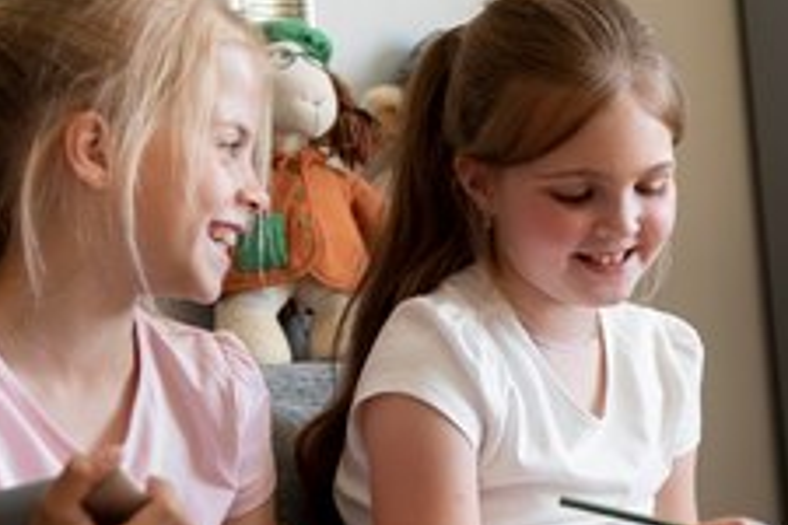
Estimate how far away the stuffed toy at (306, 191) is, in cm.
218.4
